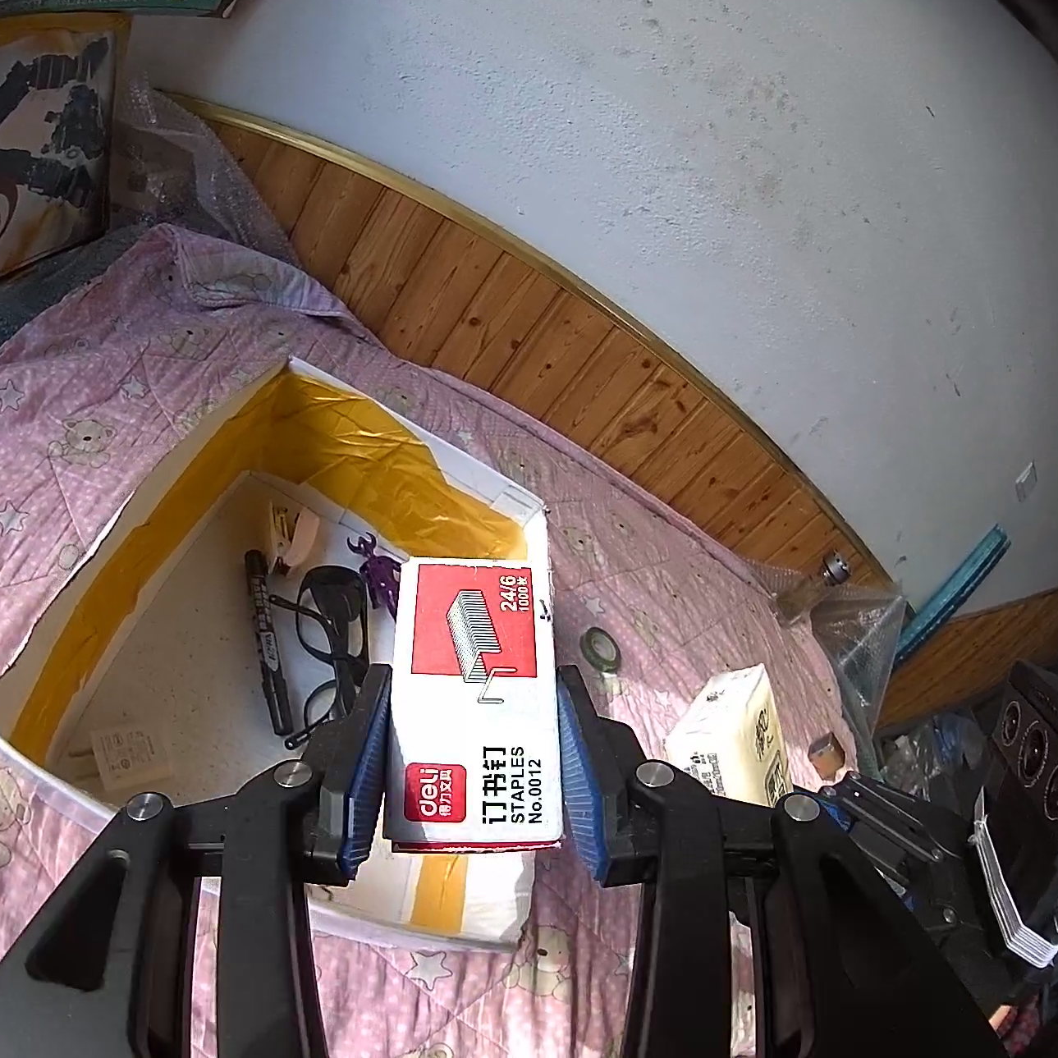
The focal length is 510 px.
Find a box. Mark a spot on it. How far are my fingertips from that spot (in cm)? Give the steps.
Where the fingertips would meet: pixel (471, 678), depth ≈ 13.1 cm
Box: pixel (474, 711), depth ≈ 10.5 cm
Ahead = object depth - fingertip depth = 10.5 - 13.1 = -2.6 cm
Right of the fingertips ≈ 0.1 cm
Down from the fingertips ≈ 0.1 cm
Total distance = sqrt(ahead^2 + right^2 + down^2) = sqrt((-2.6)^2 + 0.1^2 + 0.1^2) = 2.6 cm
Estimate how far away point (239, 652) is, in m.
0.30
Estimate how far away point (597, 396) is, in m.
0.71
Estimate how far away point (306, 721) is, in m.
0.29
